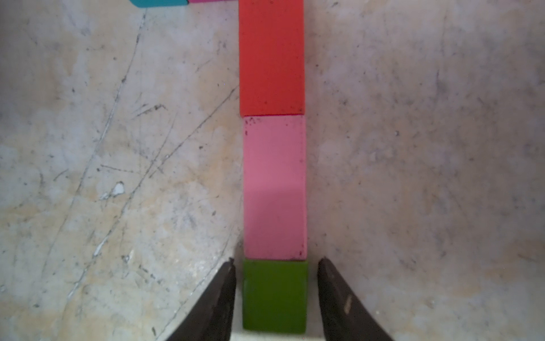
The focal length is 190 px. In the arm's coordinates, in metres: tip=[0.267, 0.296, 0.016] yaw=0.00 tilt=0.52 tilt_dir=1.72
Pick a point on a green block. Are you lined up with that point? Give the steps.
Green block: at (275, 281)
Where the gripper would land: (274, 277)
Error right in the picture ~ 0.001 m
Error up in the picture ~ 0.003 m
Picture right, in the arm's axes = (cos(yaw), sin(yaw)) = (cos(0.00), sin(0.00)) = (1.000, 0.000)
Picture up, in the arm's axes = (-sin(yaw), cos(yaw)) = (0.000, 1.000)
Move = error right * picture right + error up * picture up = 0.001 * (1.000, 0.000) + 0.003 * (0.000, 1.000) = (0.001, 0.003) m
New position = tip + move = (0.267, 0.296) + (0.001, 0.003) = (0.268, 0.299) m
Distance to move = sqrt(0.001**2 + 0.003**2) = 0.003 m
Lined up (within 0.02 m)? 0.003 < 0.02, so yes
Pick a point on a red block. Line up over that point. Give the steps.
Red block: at (271, 27)
Where the gripper would land: (274, 277)
Error right in the picture ~ -0.001 m
Error up in the picture ~ 0.108 m
Picture right, in the arm's axes = (cos(yaw), sin(yaw)) = (cos(0.00), sin(0.00)) = (1.000, 0.000)
Picture up, in the arm's axes = (-sin(yaw), cos(yaw)) = (0.000, 1.000)
Move = error right * picture right + error up * picture up = -0.001 * (1.000, 0.000) + 0.108 * (0.000, 1.000) = (-0.001, 0.108) m
New position = tip + move = (0.267, 0.296) + (-0.001, 0.108) = (0.266, 0.404) m
Distance to move = sqrt((-0.001)**2 + 0.108**2) = 0.108 m
Already lined up (within 0.02 m)? 0.108 >= 0.02, so no
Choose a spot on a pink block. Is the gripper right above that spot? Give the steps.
Pink block: at (275, 135)
Where the gripper would land: (274, 277)
Error right in the picture ~ 0.001 m
Error up in the picture ~ 0.063 m
Picture right, in the arm's axes = (cos(yaw), sin(yaw)) = (cos(0.00), sin(0.00)) = (1.000, 0.000)
Picture up, in the arm's axes = (-sin(yaw), cos(yaw)) = (0.000, 1.000)
Move = error right * picture right + error up * picture up = 0.001 * (1.000, 0.000) + 0.063 * (0.000, 1.000) = (0.001, 0.063) m
New position = tip + move = (0.267, 0.296) + (0.001, 0.063) = (0.268, 0.359) m
Distance to move = sqrt(0.001**2 + 0.063**2) = 0.063 m
Lined up (within 0.02 m)? 0.063 >= 0.02, so no
